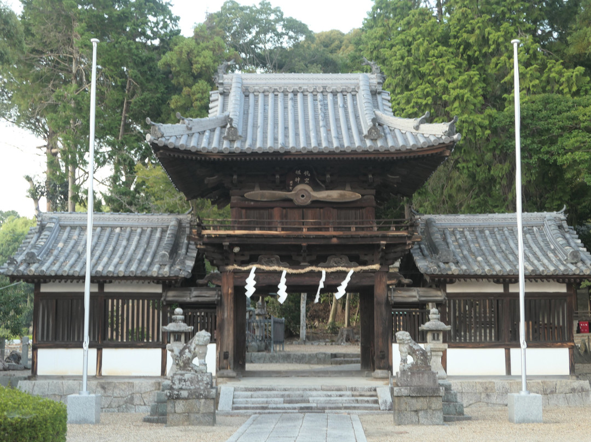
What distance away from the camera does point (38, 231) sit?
1856 centimetres

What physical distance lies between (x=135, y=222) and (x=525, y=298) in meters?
10.9

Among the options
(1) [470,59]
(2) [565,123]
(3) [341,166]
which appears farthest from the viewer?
(1) [470,59]

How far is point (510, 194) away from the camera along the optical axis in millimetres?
28516

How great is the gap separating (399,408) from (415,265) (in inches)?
284

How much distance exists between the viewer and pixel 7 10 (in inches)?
642

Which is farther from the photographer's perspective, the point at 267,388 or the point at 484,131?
the point at 484,131

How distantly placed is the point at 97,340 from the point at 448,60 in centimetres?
1921

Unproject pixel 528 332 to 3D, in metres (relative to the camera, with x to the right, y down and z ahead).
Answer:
(6.10, 2.93, 17.84)

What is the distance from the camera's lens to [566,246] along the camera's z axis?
17.9m

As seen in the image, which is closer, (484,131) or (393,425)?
(393,425)

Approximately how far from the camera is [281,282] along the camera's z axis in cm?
1698

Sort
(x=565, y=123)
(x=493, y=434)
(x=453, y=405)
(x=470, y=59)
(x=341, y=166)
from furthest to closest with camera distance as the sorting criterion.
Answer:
(x=470, y=59)
(x=565, y=123)
(x=341, y=166)
(x=453, y=405)
(x=493, y=434)

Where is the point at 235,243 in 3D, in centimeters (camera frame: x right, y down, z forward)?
(-147, 54, 1666)

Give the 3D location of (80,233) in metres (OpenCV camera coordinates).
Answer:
(-5.98, 0.34, 18.94)

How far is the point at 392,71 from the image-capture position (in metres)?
30.5

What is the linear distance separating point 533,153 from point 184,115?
61.5ft

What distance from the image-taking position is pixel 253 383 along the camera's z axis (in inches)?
651

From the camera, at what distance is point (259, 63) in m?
51.9

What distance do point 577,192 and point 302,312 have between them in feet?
48.9

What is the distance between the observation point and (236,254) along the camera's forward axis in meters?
17.4

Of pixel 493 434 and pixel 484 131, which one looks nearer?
pixel 493 434

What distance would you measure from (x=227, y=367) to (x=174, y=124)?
6156mm
